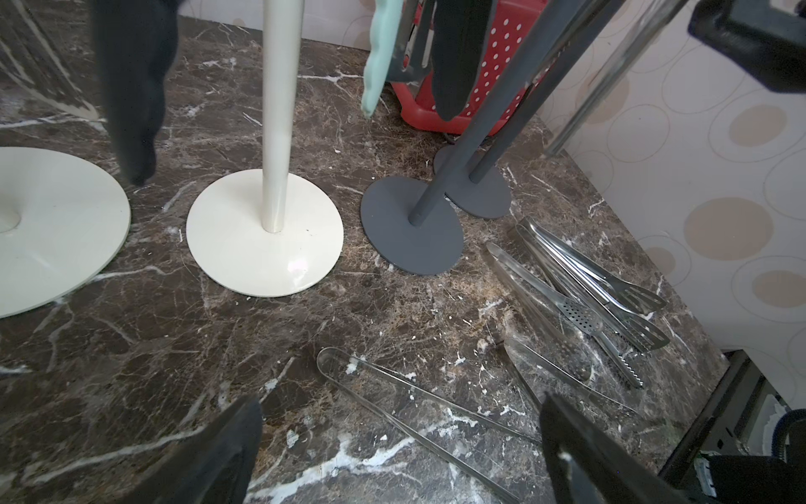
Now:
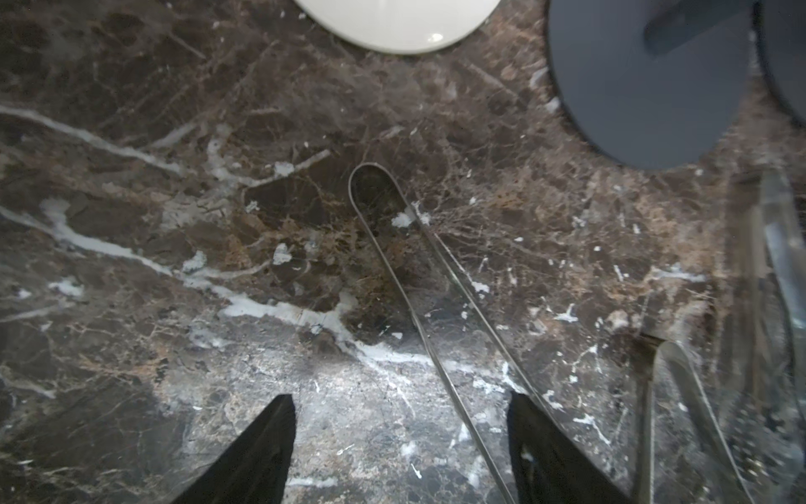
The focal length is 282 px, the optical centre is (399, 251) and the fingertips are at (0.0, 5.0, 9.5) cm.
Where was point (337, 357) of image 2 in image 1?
[356, 482]
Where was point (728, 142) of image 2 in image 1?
[468, 240]
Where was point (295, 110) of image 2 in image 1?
[264, 347]
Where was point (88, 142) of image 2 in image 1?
[130, 453]
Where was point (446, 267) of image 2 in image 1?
[388, 377]
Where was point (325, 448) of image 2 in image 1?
out of view
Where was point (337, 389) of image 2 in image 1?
out of view
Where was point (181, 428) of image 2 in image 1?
out of view
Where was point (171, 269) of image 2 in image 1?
out of view
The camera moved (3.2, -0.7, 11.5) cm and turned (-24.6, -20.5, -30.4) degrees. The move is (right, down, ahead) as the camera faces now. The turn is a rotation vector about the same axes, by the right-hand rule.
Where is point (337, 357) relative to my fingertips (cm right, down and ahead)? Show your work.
Match in image 1: (356, 482)
Lens distortion: small, but non-square pixels can throw off triangulation
Depth by eye ≈ 14.7 cm
Right of the camera ≈ -3.3 cm
Down from the camera ≈ 5.2 cm
From the fingertips = (right, down, depth) - fingertips = (-3.3, 5.2, 14.7) - (0.0, 5.0, 9.5) = (-3.3, 0.2, 5.2) cm
Between the fingers? no
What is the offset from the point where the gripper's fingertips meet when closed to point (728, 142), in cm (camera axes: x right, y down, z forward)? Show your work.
Match in image 1: (468, 240)
Lens distortion: small
Without the rotation = (468, 240) rotated by (24.6, 20.5, 30.4) degrees = (632, 181)
Disparity in x = 632 - 728 = -96 px
Pixels from centre = 632 - 399 = 233 px
Depth = (focal length · move right - pixels from centre · move ahead) / disparity = (282 · 3.2 - 233 · 11.5) / (-96) = (902.4 - 2679.5) / (-96) = -1777.1 / (-96) = 18.5 cm
Right of the camera ≈ 21.6 cm
Down from the camera ≈ -6.7 cm
From the fingertips = (right, down, depth) - fingertips = (21.6, -6.7, 18.5) - (0.0, 5.0, 9.5) = (21.6, -11.7, 9.0) cm
Between the fingers? no
